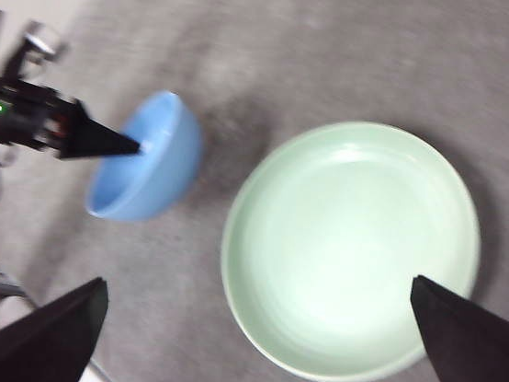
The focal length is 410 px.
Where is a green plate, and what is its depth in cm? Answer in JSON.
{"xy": [356, 209], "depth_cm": 33.6}
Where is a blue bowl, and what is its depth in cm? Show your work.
Position in the image: (173, 129)
Opposite edges: (115, 219), (187, 110)
Size in the image = sqrt((187 - 115)^2 + (219 - 110)^2) = 131 px
Actual size: about 11.8 cm
Distance = focal length * actual size / size in the image = 410 * 11.8 / 131 = 36.9 cm
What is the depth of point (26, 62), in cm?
37.0
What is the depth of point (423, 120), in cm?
33.7
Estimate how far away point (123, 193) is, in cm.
43.6
